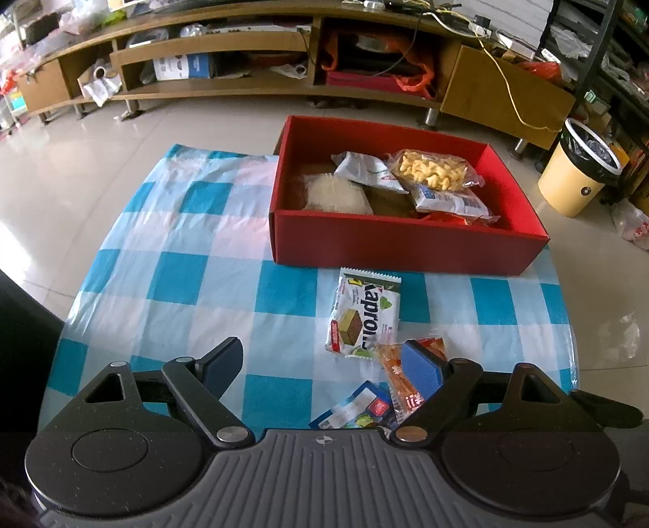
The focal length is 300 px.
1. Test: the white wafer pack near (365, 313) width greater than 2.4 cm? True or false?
true
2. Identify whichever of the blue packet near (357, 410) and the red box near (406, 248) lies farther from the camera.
the red box
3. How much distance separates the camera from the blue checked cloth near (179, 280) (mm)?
approx. 273 mm
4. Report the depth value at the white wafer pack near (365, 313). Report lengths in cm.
approx. 25.7 cm
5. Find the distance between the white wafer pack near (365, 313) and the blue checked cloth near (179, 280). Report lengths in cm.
approx. 18.0 cm
